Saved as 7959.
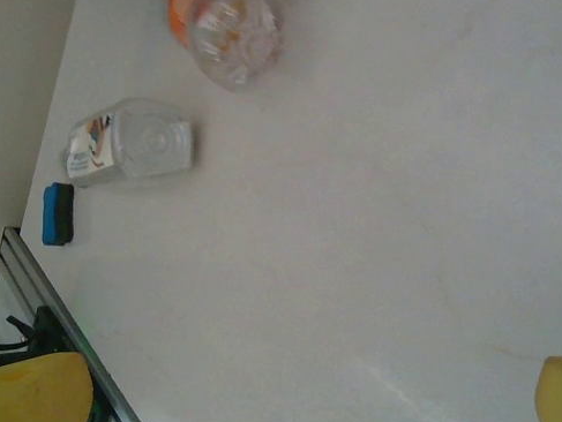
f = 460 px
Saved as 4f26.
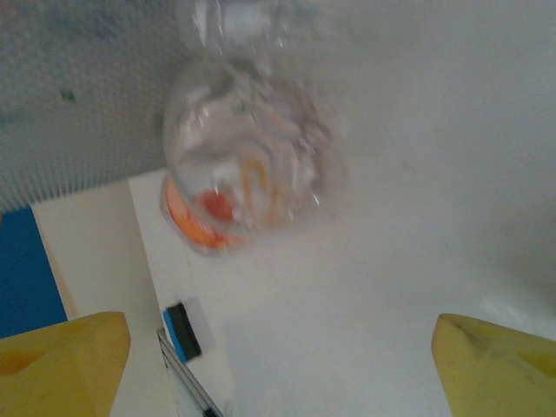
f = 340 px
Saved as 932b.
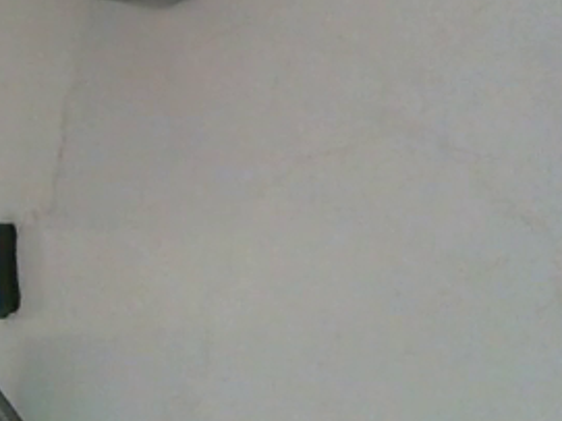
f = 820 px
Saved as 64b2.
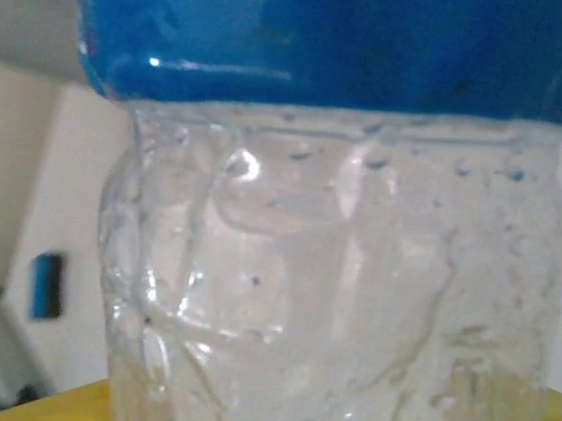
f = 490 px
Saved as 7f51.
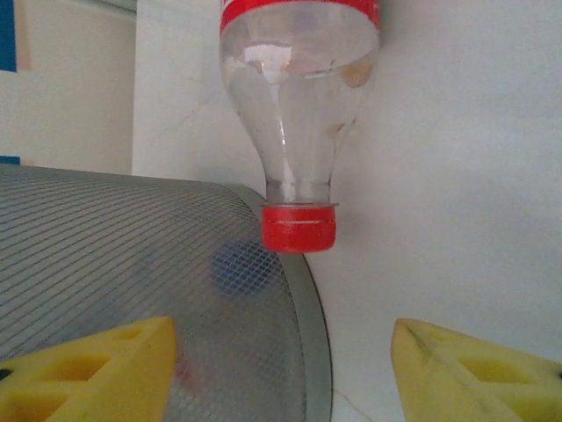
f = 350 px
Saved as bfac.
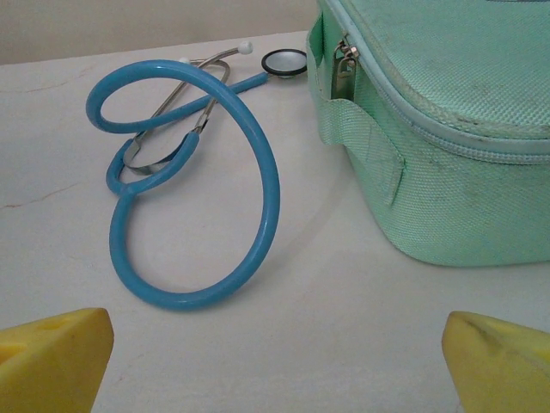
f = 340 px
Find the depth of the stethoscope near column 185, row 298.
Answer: About 17.2 centimeters
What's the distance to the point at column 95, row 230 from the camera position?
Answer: About 21.8 centimeters
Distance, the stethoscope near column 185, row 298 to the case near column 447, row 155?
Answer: About 13.7 centimeters
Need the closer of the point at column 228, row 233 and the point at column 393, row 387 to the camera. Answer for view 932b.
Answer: The point at column 393, row 387
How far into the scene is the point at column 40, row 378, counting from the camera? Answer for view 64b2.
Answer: About 52.1 centimeters
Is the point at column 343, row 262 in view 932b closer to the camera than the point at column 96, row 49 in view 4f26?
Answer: No
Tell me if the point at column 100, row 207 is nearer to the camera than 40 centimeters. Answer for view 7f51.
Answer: Yes
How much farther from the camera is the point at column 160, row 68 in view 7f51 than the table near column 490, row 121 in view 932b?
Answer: 7.3 centimeters
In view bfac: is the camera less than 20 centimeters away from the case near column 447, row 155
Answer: Yes
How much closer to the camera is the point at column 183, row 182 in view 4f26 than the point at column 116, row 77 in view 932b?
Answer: 39.7 centimeters
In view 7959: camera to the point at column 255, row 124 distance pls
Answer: About 32.2 centimeters
